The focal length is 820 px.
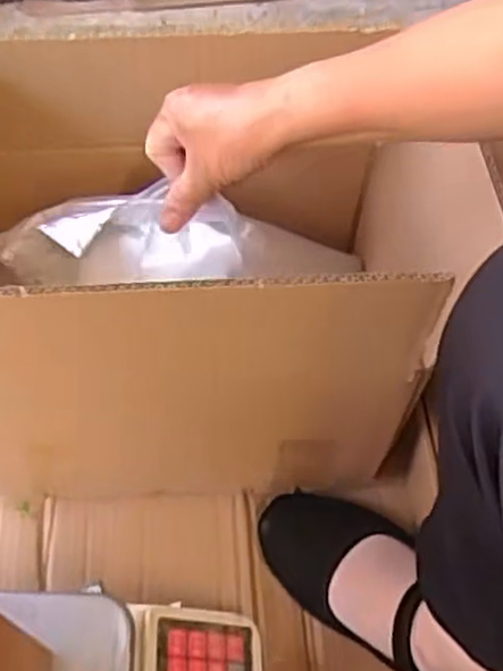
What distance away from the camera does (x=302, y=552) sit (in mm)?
647

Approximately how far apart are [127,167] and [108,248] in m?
0.09

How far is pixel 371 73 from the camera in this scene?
425 mm

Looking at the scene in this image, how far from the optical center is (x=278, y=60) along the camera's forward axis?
55.7 cm

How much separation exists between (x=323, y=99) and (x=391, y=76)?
0.04 metres

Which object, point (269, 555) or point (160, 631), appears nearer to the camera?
point (160, 631)

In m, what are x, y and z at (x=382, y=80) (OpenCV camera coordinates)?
(0.069, -0.134, 0.422)

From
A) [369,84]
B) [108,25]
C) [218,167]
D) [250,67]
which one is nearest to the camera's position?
[369,84]

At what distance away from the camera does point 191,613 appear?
587mm

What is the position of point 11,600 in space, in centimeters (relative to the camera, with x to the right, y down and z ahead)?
(-15.4, 16.8, 53.8)

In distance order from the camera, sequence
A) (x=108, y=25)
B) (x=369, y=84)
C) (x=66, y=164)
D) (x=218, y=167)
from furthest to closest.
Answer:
1. (x=108, y=25)
2. (x=66, y=164)
3. (x=218, y=167)
4. (x=369, y=84)

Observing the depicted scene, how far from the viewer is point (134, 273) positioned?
1.913 feet

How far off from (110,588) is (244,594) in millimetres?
104

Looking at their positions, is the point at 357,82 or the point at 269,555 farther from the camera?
the point at 269,555

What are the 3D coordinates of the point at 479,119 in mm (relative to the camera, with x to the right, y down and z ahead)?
(115, -110, 412)

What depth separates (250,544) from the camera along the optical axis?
2.233 ft

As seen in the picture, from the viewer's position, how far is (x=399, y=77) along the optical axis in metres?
0.42

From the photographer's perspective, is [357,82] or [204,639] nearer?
[357,82]

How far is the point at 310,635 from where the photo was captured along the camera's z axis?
653mm

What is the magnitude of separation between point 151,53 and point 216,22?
47.5cm

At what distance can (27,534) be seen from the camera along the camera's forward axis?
25.52 inches

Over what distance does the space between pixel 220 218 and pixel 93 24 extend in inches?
21.10

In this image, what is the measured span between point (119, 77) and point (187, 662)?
401 mm
